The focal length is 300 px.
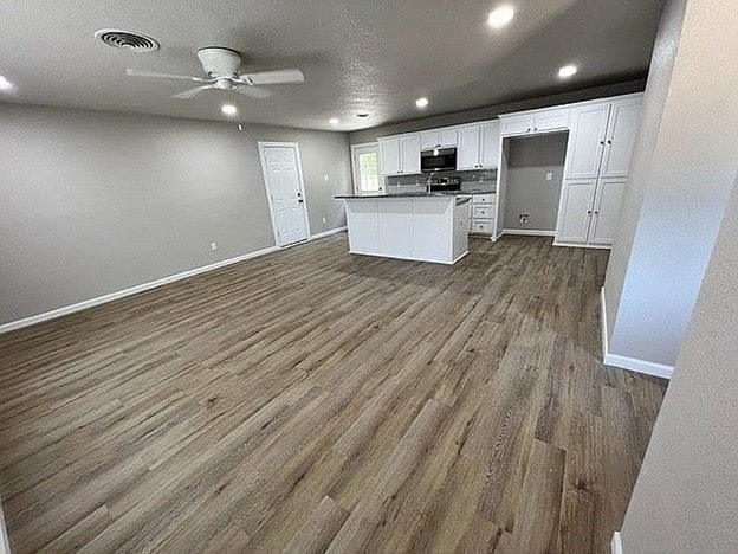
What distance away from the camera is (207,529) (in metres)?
1.36

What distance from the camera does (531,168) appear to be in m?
5.85

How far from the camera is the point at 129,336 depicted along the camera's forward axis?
3.24 m

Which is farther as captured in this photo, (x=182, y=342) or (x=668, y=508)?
(x=182, y=342)

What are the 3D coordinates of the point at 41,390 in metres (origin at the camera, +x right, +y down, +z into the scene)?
(-2.66, 0.92, 2.46)

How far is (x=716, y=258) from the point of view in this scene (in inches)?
29.0

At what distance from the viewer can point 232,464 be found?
1.67 meters

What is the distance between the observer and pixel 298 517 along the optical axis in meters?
1.38

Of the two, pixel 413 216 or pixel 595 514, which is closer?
pixel 595 514

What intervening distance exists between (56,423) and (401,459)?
2.38 meters

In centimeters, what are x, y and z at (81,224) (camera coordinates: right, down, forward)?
(-384, -70, 403)

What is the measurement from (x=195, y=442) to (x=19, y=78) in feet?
11.8

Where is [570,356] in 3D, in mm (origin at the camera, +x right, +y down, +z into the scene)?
(1561, 618, 2340)

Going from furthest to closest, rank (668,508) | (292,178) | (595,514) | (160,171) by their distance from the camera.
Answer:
1. (292,178)
2. (160,171)
3. (595,514)
4. (668,508)

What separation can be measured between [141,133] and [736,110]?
609 cm

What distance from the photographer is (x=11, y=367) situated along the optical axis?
9.30 feet

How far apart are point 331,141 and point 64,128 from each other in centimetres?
507

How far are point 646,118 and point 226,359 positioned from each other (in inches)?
161

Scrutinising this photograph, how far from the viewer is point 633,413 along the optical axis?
1.80m

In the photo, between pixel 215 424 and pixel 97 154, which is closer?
pixel 215 424

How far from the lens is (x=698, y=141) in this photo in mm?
1614

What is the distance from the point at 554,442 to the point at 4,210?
578 centimetres

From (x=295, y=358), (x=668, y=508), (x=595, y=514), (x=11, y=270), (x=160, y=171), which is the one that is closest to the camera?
(x=668, y=508)
